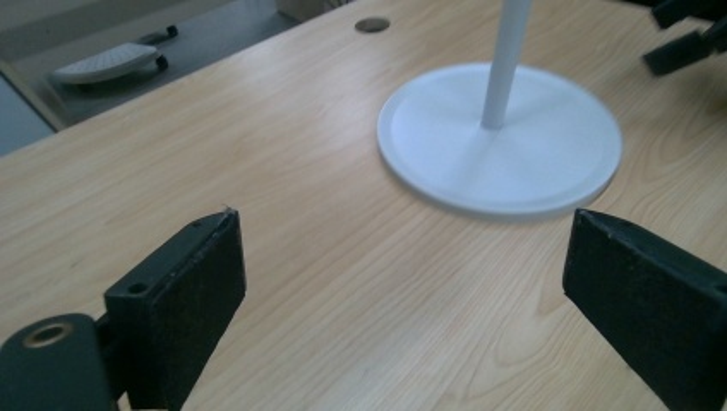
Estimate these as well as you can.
Question: Please tell me the depth of point (x=707, y=249) as seen from the camera. (in millimetres)
Answer: 249

Question: Depth estimate for point (x=282, y=391), please. (in millimetres)
Answer: 217

Question: Which of point (x=510, y=119) and point (x=564, y=353) is at the front, depth-wise?
Answer: point (x=564, y=353)

Question: Figure out whether point (x=642, y=17) or point (x=544, y=74) is nearer the camera.
Answer: point (x=544, y=74)

Question: How far from point (x=295, y=91) is point (x=707, y=249), in millimetres?
Answer: 388

Question: I want to know how far point (x=295, y=91) is from the camera. (in millimetres)
Answer: 421

